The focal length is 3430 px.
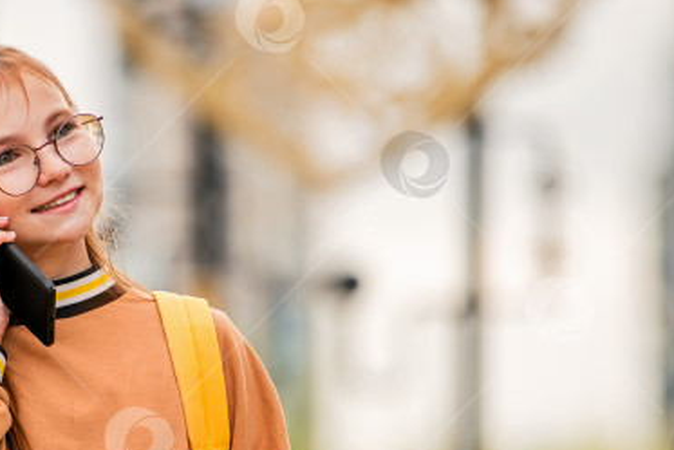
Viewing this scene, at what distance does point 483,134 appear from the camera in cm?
1014

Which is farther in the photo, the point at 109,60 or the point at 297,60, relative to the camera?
the point at 109,60

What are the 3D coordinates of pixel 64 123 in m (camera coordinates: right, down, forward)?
(-0.27, -0.10, 3.37)

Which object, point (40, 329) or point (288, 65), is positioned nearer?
point (40, 329)

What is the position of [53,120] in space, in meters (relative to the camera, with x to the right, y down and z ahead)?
(-0.28, -0.10, 3.36)

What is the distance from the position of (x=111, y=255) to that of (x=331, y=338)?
27.5ft

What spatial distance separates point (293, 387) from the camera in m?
18.7

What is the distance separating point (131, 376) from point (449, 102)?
7.27 metres

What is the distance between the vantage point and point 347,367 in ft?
35.4

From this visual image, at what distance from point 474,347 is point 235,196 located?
12965 millimetres

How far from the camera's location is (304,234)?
23.4 meters

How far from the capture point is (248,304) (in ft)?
51.0

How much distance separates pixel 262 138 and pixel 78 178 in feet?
27.5

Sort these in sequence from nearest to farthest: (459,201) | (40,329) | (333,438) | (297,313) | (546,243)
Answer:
(40,329) → (546,243) → (459,201) → (333,438) → (297,313)

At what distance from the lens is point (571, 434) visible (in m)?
18.4

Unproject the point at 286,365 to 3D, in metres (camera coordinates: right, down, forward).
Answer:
(-0.32, 0.90, 21.86)

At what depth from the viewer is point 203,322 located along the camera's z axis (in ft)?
11.3

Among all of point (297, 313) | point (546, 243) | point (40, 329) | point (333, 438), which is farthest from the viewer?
point (297, 313)

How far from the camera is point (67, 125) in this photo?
11.1ft

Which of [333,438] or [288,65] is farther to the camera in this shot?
[333,438]

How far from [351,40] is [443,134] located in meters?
1.11

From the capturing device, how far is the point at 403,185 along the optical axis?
29.6 ft

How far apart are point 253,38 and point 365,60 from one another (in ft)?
1.32
